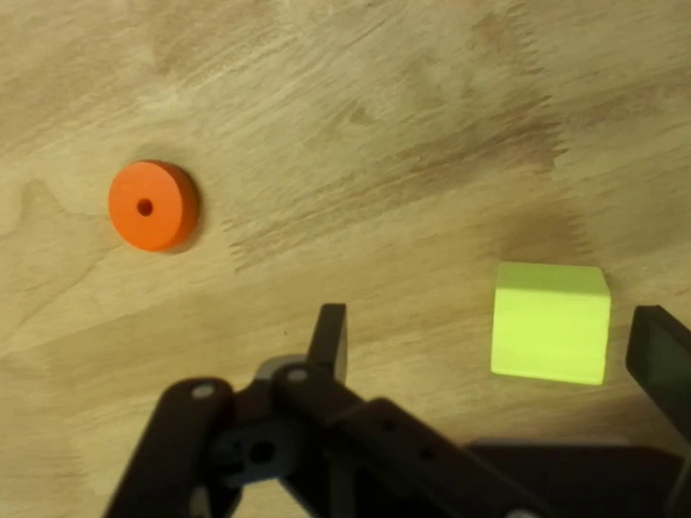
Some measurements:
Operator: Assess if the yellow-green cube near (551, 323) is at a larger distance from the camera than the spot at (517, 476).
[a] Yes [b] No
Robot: a
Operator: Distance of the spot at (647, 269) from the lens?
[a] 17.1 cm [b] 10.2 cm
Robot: a
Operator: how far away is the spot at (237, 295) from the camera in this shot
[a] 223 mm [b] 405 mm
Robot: a
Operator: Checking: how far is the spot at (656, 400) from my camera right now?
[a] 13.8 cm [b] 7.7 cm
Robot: a
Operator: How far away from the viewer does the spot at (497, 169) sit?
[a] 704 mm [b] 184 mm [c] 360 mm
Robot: b
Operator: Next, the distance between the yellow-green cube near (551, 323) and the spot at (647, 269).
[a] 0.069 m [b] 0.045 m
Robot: b
